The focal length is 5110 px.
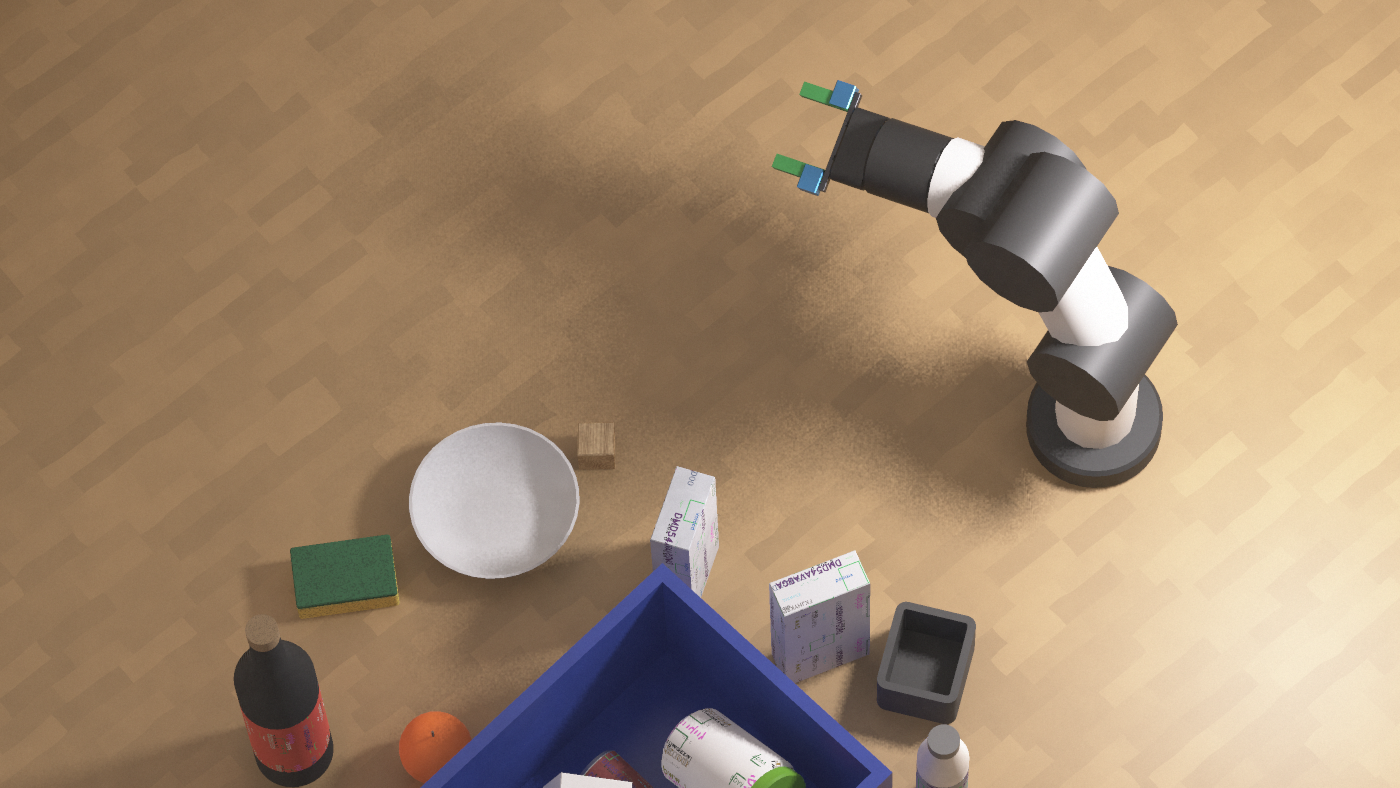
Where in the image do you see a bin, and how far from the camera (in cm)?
[926, 662], 492.7 cm

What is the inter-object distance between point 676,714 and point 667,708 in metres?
0.011

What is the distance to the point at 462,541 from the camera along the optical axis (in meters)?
4.993

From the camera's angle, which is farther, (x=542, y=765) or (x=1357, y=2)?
(x=1357, y=2)

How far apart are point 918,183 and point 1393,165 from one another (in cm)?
61.5

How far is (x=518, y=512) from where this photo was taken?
5005 mm

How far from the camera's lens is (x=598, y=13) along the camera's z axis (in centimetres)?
524.6

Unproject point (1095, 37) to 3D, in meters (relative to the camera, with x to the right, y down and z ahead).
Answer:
(0.404, -0.364, 5.219)

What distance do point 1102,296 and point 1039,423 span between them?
0.260m

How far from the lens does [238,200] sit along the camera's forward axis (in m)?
5.165

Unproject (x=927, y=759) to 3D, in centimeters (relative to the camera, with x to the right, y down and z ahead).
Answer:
(21.2, 34.0, 475.6)

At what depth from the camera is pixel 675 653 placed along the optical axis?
16.170 ft

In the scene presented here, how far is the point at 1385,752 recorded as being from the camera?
4.879 m

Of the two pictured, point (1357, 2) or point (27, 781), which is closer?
point (27, 781)

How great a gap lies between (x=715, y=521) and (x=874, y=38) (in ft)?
1.959

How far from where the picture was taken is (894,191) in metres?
4.800

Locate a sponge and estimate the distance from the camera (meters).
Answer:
(344, 576), 4.951 meters

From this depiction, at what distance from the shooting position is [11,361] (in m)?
5.094
